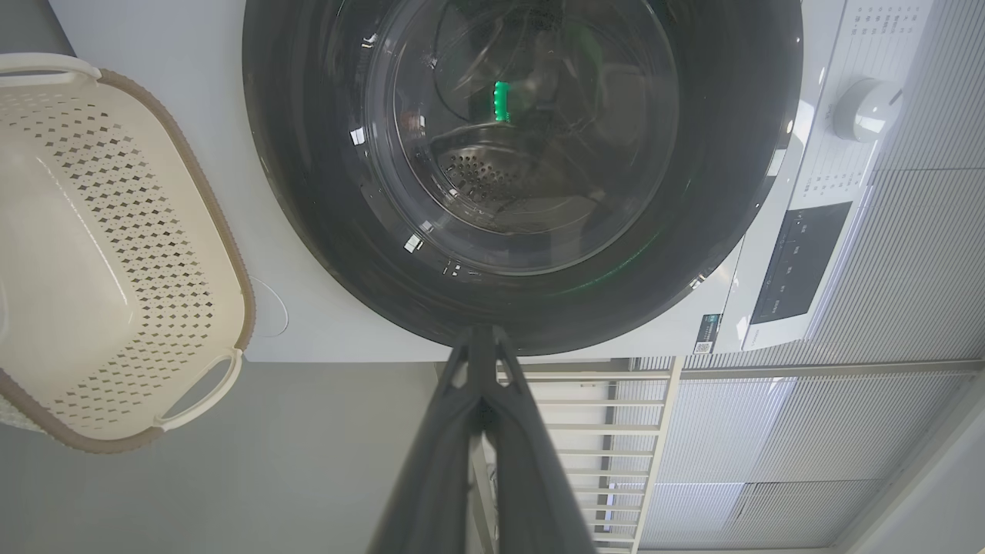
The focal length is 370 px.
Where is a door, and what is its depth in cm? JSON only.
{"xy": [308, 201], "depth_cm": 34.6}
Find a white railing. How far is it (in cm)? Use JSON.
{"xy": [600, 431], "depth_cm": 154.1}
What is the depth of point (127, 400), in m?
0.326
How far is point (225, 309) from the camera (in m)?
0.409
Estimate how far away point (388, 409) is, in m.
1.075
